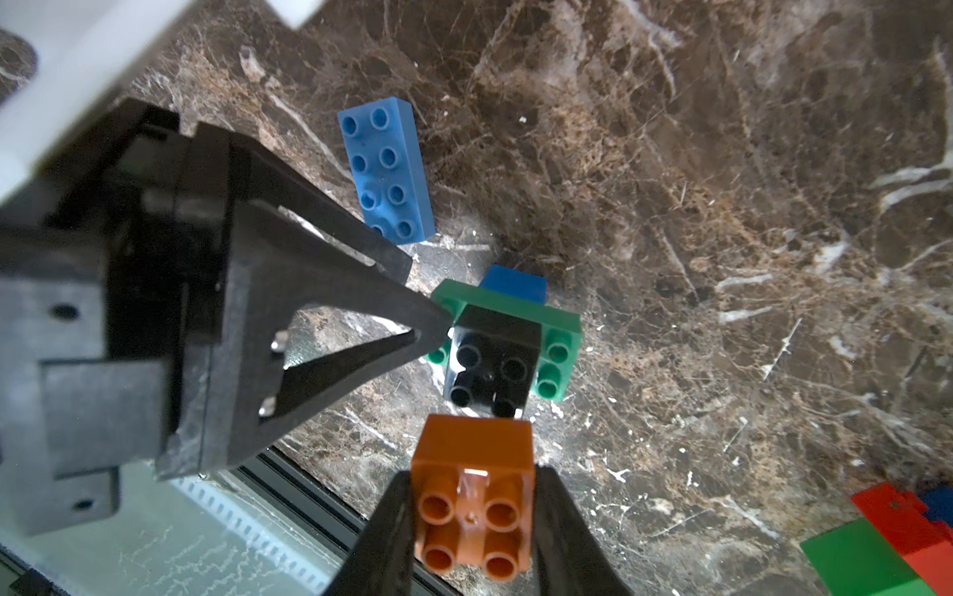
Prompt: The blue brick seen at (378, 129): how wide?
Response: 3.6 cm

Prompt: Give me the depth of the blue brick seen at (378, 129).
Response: 15.6 cm

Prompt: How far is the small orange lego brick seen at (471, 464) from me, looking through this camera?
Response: 8.4 cm

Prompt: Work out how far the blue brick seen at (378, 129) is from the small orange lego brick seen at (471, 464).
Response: 14.1 cm

